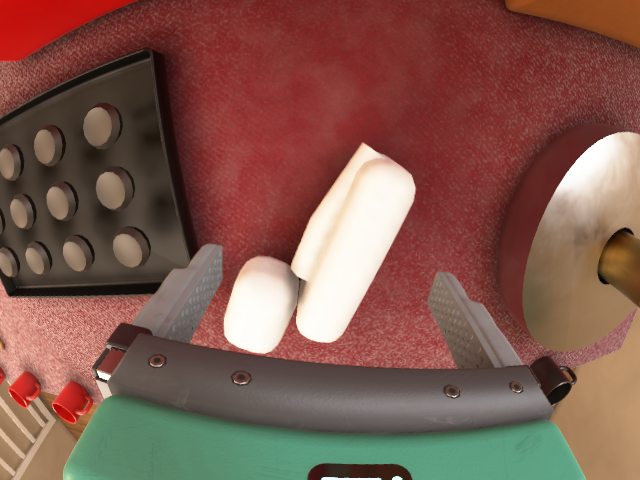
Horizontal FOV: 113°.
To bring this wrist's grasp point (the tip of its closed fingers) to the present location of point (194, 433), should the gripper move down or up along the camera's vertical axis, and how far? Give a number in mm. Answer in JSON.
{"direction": "down", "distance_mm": 18}

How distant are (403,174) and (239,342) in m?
0.274

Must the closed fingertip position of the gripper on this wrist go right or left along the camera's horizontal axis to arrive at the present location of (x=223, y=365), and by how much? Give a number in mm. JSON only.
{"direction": "left", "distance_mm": 28}

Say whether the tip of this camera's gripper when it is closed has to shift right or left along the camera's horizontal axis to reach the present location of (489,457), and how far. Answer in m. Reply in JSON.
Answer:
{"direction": "right", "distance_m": 0.030}

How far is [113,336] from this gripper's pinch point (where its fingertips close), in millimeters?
107

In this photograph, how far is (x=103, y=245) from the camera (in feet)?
1.452

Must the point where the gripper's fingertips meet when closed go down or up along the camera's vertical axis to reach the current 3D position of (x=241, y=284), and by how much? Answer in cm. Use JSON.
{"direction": "down", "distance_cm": 3.2}

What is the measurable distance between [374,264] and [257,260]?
0.497 ft

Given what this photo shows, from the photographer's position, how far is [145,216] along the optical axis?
425mm

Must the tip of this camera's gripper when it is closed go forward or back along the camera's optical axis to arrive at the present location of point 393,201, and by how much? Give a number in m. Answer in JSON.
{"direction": "forward", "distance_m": 0.125}

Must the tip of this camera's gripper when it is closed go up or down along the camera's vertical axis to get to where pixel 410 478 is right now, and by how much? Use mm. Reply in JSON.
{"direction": "down", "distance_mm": 25}

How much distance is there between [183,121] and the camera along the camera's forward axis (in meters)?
0.380

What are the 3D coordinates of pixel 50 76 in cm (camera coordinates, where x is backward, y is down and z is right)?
(-33.8, -25.9, -42.7)

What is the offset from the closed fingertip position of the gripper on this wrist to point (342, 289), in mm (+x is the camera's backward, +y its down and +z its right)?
(-160, 32, 18)

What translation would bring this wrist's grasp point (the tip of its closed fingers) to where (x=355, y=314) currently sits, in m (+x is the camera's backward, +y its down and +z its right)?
(-0.327, 0.097, 0.050)

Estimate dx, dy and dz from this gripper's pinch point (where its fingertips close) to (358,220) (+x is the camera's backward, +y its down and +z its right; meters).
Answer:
(-0.135, -0.037, 0.031)

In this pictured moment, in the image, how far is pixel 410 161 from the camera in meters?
0.401

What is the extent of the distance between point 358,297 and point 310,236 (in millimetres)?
85

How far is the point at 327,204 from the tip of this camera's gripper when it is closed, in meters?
0.189

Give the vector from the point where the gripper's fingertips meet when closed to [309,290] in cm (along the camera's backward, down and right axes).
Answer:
(-18.4, 3.6, -1.6)
